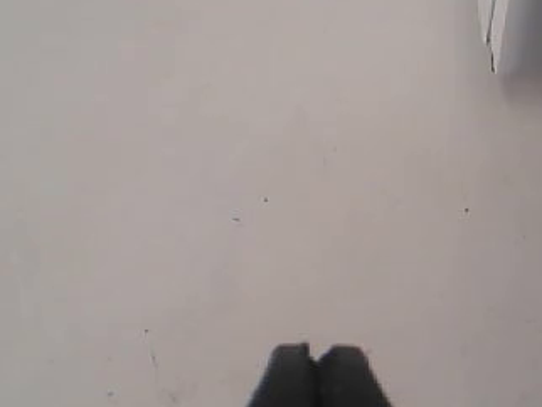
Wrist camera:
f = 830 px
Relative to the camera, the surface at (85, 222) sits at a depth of 0.33 meters.
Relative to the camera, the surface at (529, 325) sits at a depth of 0.28 meters.
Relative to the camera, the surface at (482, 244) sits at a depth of 0.31 meters.
